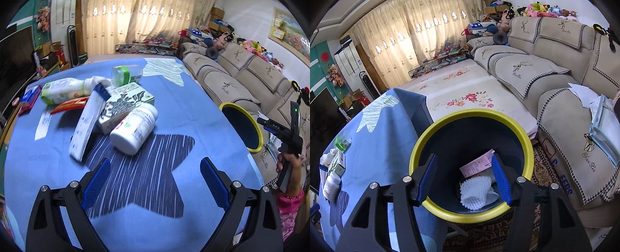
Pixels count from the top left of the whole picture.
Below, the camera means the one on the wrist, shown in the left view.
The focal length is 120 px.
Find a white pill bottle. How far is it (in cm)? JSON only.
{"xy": [134, 130], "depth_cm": 16.1}
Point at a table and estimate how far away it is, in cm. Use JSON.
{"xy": [194, 108], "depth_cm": 27.5}
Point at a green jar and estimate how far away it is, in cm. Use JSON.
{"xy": [125, 74], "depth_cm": 25.5}
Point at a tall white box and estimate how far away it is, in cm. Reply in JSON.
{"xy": [87, 124], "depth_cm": 15.4}
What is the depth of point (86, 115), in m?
0.158
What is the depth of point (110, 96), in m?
0.199
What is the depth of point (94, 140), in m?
0.186
